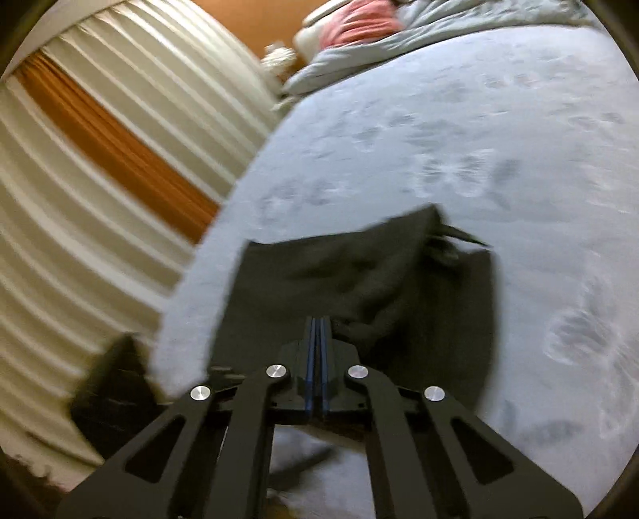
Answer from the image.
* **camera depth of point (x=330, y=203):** 14.1 in
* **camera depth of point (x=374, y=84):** 23.9 in
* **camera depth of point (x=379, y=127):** 16.0 in
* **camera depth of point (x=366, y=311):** 7.1 in
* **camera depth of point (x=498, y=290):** 6.0 in
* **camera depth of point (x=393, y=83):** 20.6 in
